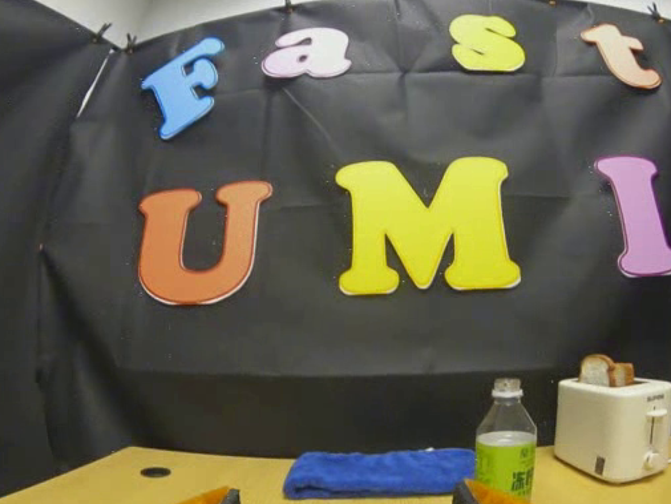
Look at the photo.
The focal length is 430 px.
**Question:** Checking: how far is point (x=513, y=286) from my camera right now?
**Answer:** The camera is 72.7 cm from point (x=513, y=286).

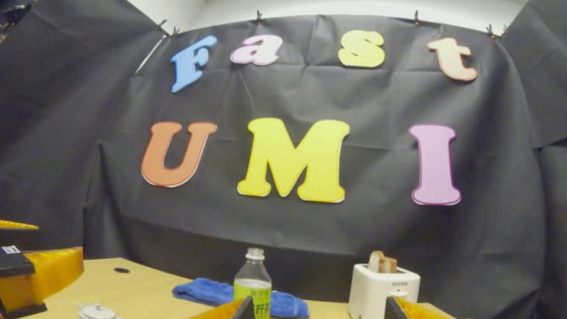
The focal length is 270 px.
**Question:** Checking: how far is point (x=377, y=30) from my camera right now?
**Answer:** The camera is 112.5 cm from point (x=377, y=30).

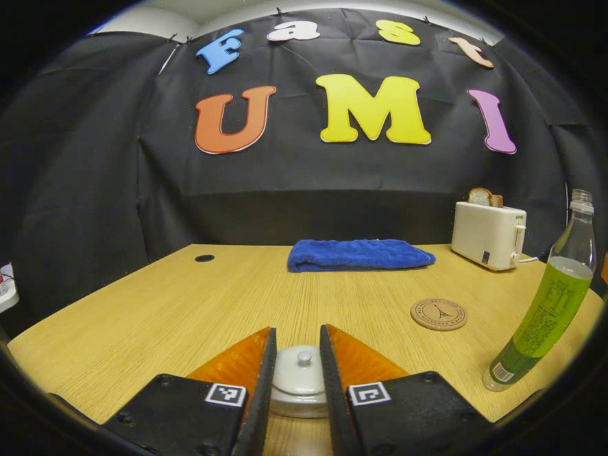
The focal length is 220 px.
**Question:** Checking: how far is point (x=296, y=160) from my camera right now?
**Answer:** The camera is 62.5 cm from point (x=296, y=160).

